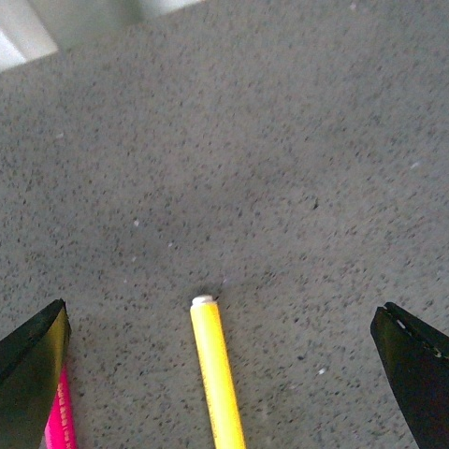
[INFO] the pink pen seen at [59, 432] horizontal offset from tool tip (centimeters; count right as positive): -7.6
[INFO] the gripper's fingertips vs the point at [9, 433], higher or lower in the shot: higher
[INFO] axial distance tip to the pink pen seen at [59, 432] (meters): 0.042
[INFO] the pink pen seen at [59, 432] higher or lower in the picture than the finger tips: lower
